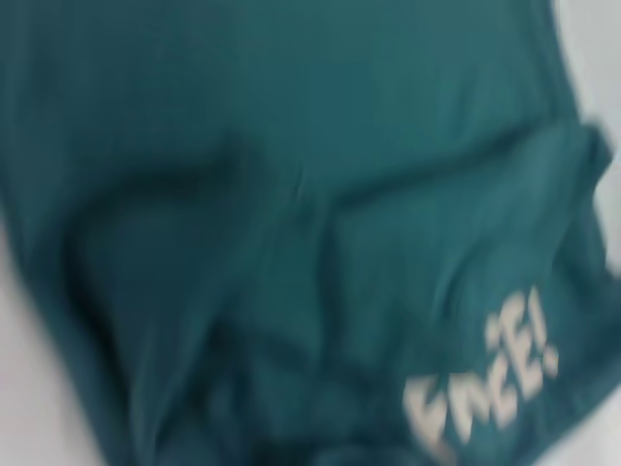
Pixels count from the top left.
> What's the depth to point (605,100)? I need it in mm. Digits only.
614
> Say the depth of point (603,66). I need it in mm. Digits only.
632
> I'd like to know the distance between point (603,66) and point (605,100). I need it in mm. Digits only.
45
